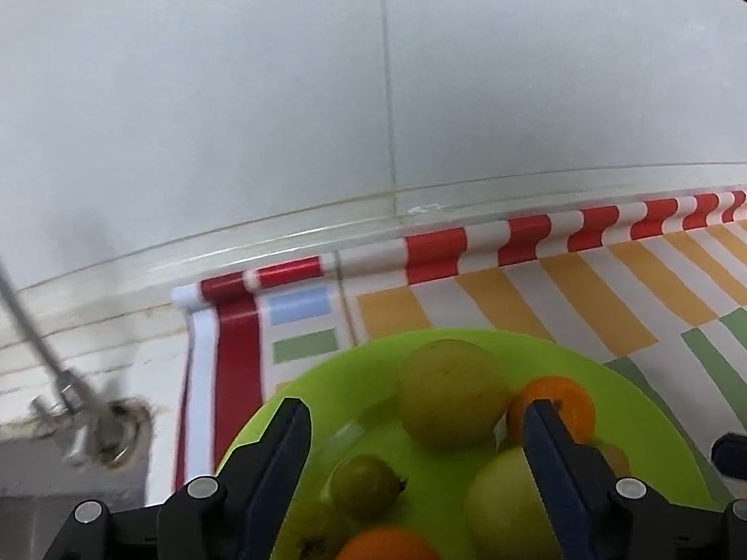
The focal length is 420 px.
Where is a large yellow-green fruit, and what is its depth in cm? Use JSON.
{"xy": [452, 392], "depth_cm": 17.5}
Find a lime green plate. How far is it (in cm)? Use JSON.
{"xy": [636, 429], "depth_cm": 17.9}
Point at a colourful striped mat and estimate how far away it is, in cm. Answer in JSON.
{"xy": [728, 313], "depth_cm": 26.3}
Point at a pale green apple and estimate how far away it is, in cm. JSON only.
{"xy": [506, 507], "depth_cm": 13.0}
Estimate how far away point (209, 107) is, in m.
0.204
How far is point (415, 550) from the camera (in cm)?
12.7
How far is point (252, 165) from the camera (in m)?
0.235
